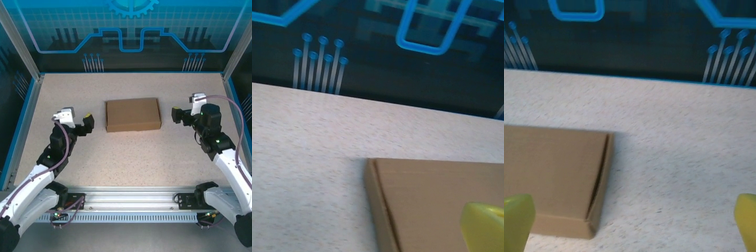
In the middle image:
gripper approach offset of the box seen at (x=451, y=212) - 157mm
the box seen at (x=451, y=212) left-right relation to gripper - right
